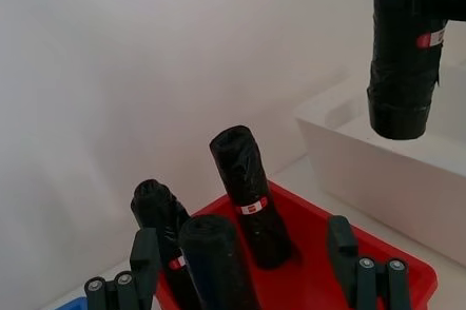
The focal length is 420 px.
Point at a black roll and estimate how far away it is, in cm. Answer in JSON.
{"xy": [234, 148], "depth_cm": 39.6}
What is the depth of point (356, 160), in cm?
44.9
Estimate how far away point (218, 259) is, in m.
0.278
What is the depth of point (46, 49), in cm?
45.6
